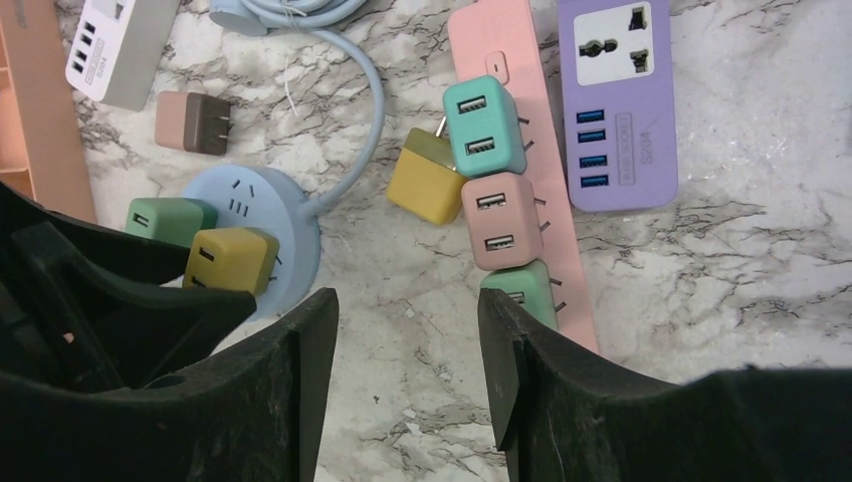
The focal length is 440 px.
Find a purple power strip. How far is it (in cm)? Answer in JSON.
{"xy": [613, 30], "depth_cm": 20.2}
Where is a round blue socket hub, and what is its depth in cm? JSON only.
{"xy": [255, 196], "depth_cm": 28.1}
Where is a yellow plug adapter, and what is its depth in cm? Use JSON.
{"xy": [424, 188], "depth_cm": 24.4}
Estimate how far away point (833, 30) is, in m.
0.199
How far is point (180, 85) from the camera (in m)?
0.333
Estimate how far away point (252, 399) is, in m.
0.073
